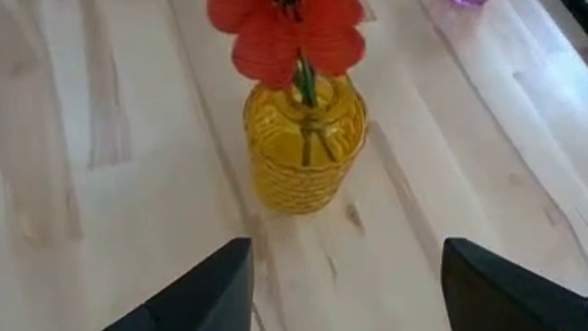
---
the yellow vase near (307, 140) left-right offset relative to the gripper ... 1.4 cm to the left
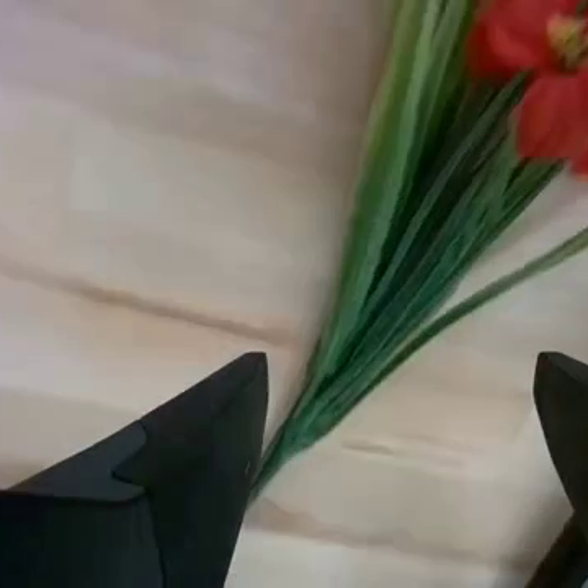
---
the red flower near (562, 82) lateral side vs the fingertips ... right
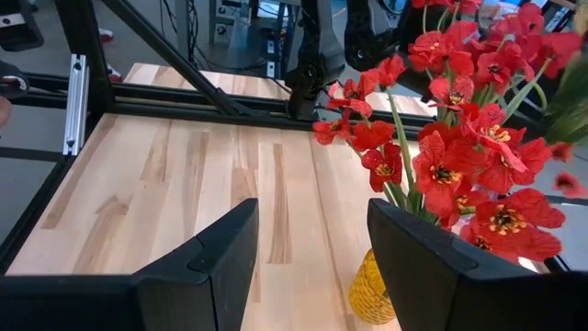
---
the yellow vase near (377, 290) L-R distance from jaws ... 8.0 cm to the right
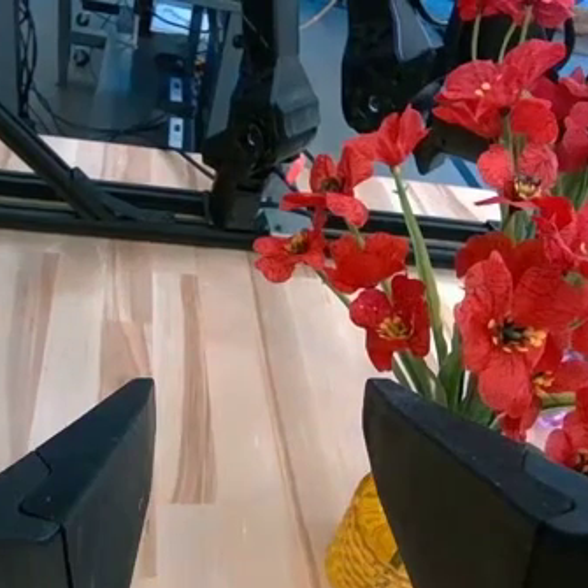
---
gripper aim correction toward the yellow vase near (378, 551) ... 7.9 cm to the right, 18.6 cm down
